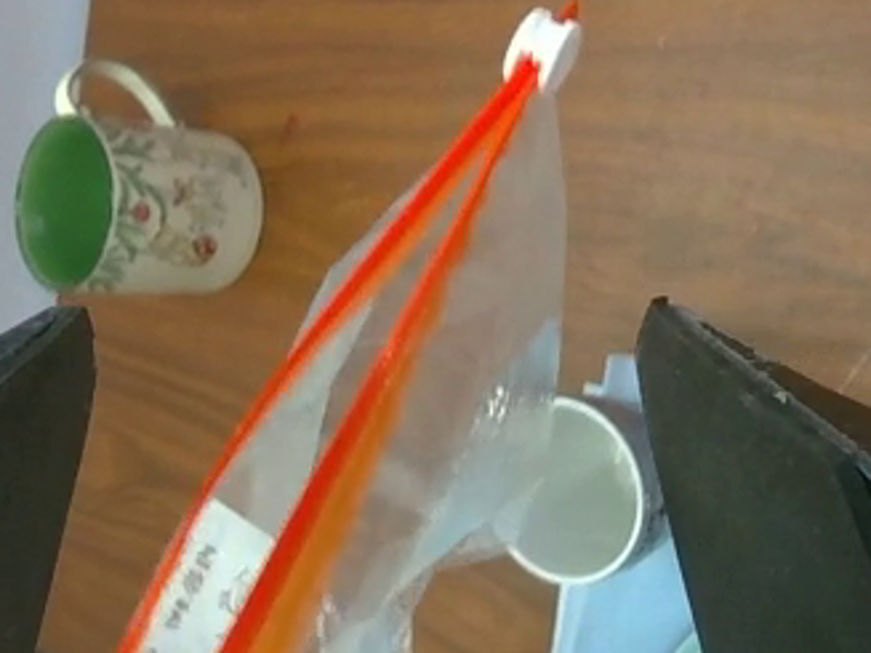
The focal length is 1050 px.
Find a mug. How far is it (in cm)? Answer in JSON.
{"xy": [129, 206], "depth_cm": 56.8}
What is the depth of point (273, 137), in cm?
64.3
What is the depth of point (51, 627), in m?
0.78
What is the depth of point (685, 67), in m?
0.47
